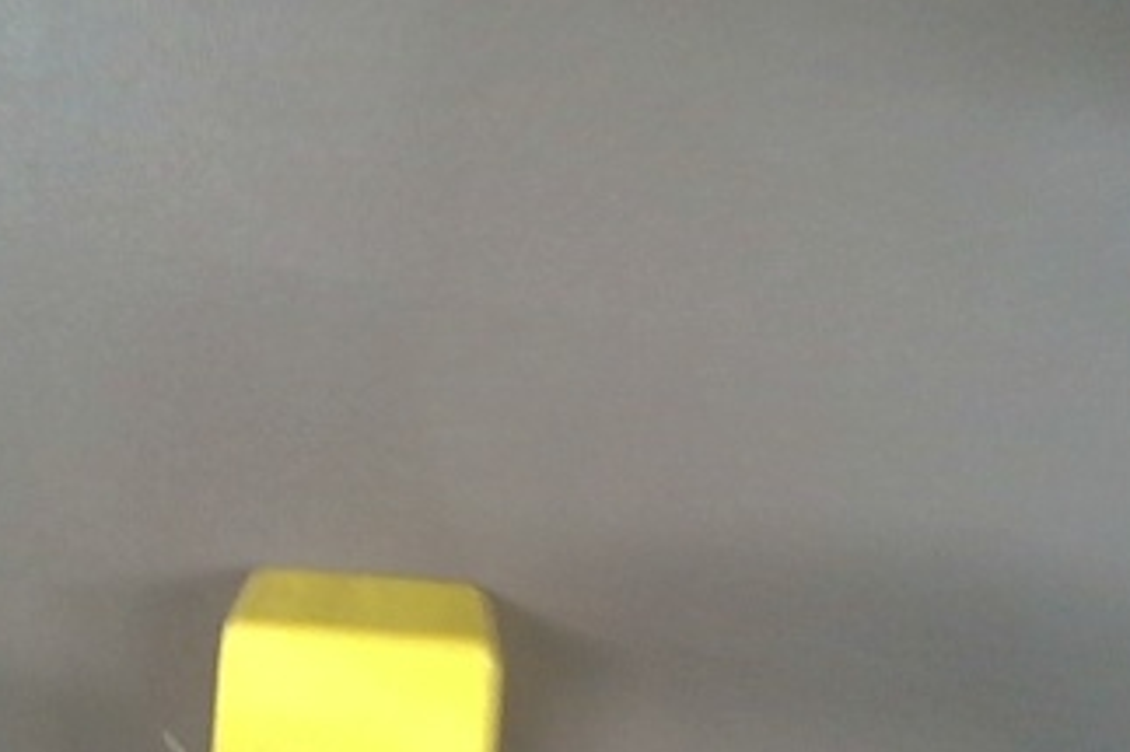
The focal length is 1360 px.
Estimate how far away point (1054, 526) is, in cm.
28.5
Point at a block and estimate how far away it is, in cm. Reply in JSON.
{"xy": [355, 708], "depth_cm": 24.1}
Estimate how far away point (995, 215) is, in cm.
27.8
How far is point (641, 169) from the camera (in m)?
0.28
